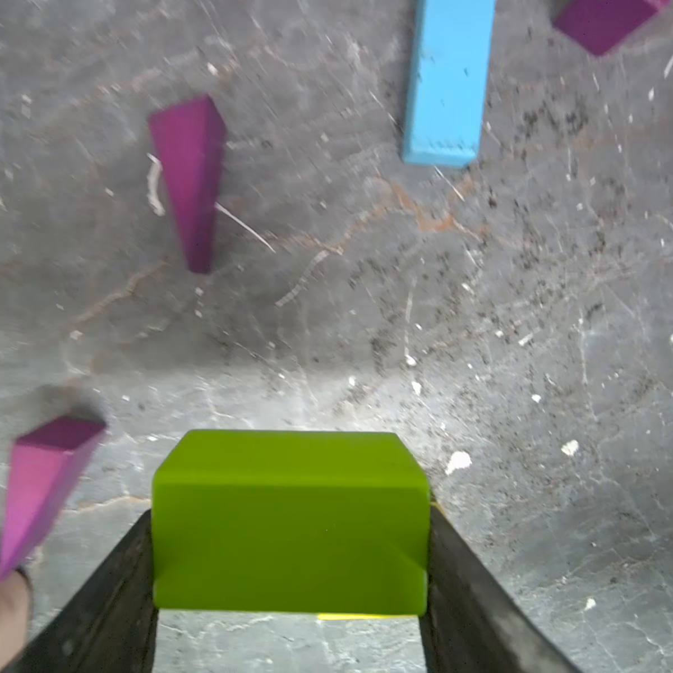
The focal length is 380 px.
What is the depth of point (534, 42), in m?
0.17
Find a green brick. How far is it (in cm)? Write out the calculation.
Pixel: (293, 517)
Edge pixels: (152, 520), (428, 524)
Apparent size = √((428 − 152)² + (524 − 520)²) = 276 px
Physical size ≈ 5.9 cm
Depth = focal length × physical size ÷ apparent size = 380 × 5.9 ÷ 276 = 8.1 cm
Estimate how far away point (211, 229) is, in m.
0.17
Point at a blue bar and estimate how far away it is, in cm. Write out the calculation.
Pixel: (454, 24)
Edge pixels: (410, 77), (486, 85)
Apparent size = √((486 − 410)² + (85 − 77)²) = 76 px
Physical size ≈ 3.1 cm
Depth = focal length × physical size ÷ apparent size = 380 × 3.1 ÷ 76 = 15.5 cm
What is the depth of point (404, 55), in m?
0.17
